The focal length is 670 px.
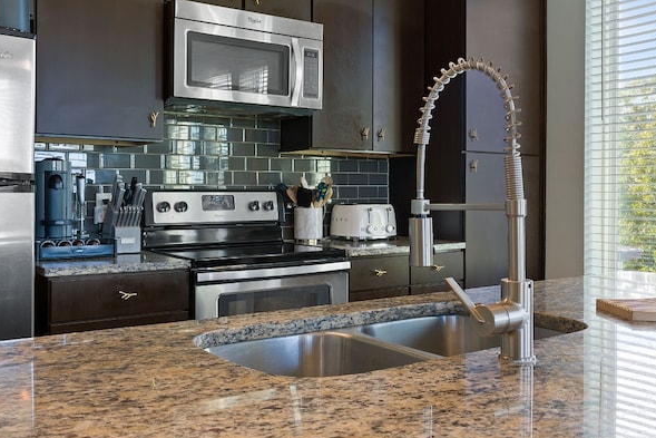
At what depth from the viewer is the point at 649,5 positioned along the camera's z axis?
351 cm

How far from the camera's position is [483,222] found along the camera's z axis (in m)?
3.76

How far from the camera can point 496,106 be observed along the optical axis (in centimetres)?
381

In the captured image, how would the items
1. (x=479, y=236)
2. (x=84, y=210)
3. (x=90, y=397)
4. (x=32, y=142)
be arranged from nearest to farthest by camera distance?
(x=90, y=397)
(x=32, y=142)
(x=84, y=210)
(x=479, y=236)

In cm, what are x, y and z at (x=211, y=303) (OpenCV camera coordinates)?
(-48, 35, 278)

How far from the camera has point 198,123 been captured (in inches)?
135

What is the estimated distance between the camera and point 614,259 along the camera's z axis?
12.2 feet

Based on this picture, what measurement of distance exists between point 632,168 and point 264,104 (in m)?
2.02

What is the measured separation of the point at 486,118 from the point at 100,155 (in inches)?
80.9

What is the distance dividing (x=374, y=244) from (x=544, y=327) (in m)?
1.89

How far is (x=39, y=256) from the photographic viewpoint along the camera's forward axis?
2.70 meters

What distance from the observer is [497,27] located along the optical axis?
3821mm

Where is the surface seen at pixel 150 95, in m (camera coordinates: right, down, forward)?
(-0.77, -0.54, 2.93)

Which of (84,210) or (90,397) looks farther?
(84,210)

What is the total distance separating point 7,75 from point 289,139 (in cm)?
156

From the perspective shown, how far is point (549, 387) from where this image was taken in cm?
101

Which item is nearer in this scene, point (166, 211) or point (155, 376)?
point (155, 376)

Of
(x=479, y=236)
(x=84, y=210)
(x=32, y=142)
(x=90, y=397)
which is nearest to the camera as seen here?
(x=90, y=397)

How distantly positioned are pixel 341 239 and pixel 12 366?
2.75 meters

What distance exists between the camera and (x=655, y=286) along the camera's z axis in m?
2.07

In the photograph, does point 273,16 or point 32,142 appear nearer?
point 32,142

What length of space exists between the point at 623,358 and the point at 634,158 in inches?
107

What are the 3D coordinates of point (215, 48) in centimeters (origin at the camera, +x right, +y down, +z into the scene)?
(-51, -77, 304)
